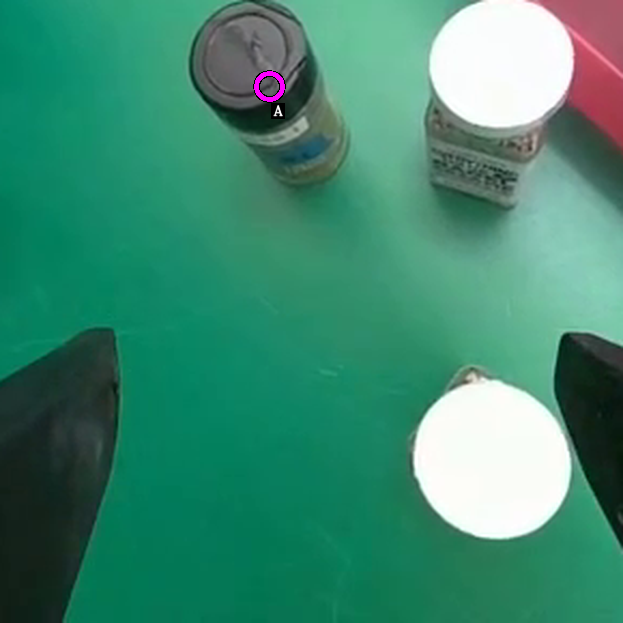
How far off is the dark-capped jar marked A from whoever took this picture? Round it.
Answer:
approximately 25cm
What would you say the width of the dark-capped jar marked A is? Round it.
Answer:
approximately 4cm
